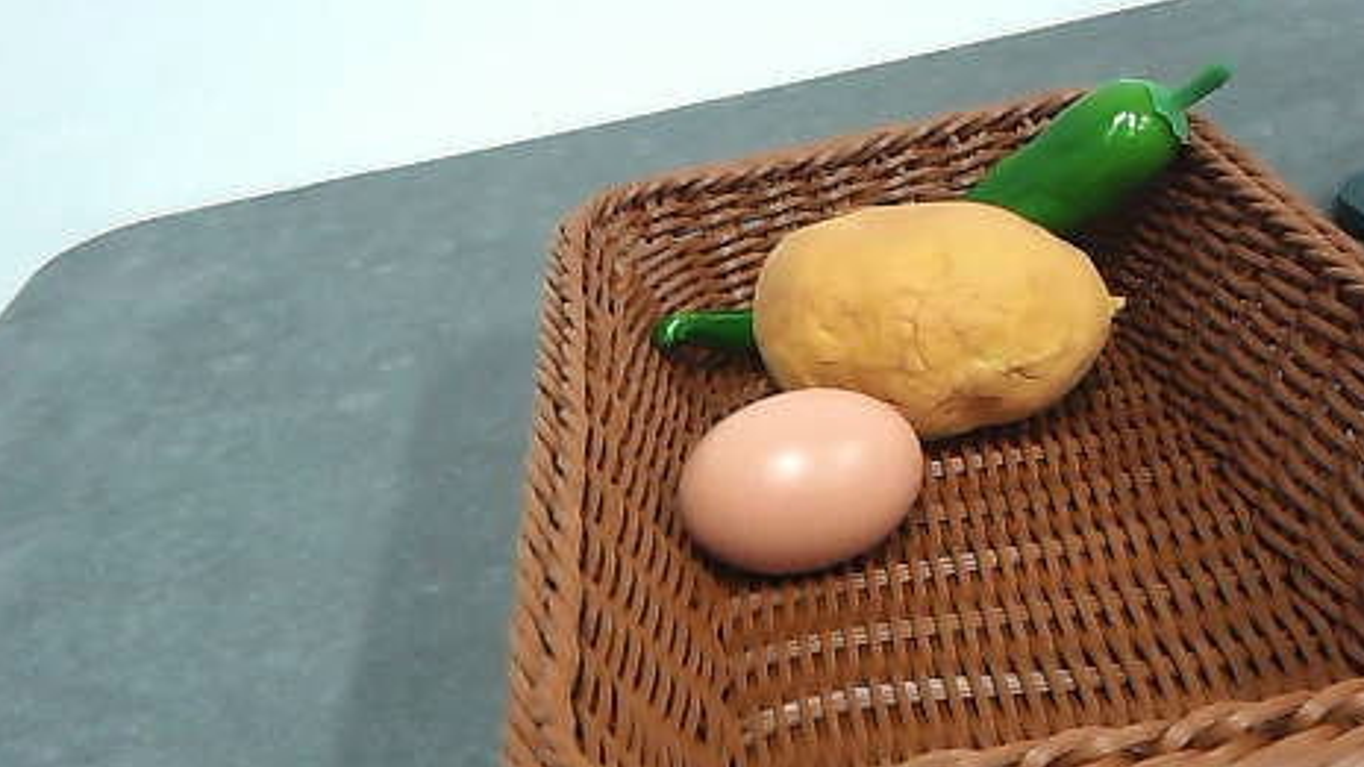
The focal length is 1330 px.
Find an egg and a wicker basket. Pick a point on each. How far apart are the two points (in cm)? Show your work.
Egg: at (801, 480), depth ≈ 30.8 cm
Wicker basket: at (1233, 621), depth ≈ 29.1 cm
Gap across the image ≈ 9.7 cm
Depth gap = 30.8 - 29.1 = 1.7 cm
Distance = √(gap across the image² + depth gap²) = √(9.7² + 1.7²) = 9.8 cm
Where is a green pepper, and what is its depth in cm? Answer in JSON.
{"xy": [1121, 130], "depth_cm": 37.3}
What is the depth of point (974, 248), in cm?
33.5
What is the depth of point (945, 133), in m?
0.424
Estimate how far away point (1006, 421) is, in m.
0.355
